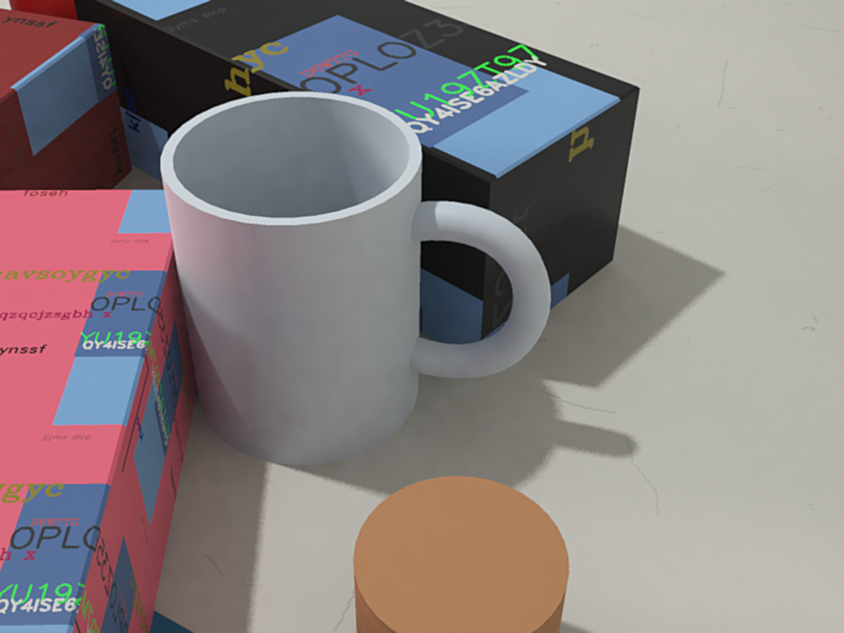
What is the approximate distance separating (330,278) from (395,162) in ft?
0.161

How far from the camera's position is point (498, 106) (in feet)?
1.036

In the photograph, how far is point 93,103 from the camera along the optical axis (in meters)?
0.378

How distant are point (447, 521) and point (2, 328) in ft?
0.390

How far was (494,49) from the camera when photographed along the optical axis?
0.347 m

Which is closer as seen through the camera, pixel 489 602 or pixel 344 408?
pixel 489 602

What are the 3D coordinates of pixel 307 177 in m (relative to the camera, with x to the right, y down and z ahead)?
(-0.034, -0.041, 0.308)

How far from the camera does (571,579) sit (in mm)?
265

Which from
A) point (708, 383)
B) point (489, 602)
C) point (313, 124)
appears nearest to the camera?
point (489, 602)

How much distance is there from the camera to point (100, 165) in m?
0.390

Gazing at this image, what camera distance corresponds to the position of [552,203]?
1.039 feet

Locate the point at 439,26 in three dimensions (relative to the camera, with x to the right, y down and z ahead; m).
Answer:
(0.006, -0.100, 0.360)

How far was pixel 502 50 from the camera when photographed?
0.346 m

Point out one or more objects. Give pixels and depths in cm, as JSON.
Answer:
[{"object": "mug", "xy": [323, 284], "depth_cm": 25.5}]

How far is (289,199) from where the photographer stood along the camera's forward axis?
0.312m

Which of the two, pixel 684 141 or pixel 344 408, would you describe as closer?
pixel 344 408

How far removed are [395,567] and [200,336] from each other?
0.095 metres

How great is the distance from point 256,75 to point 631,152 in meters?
0.171
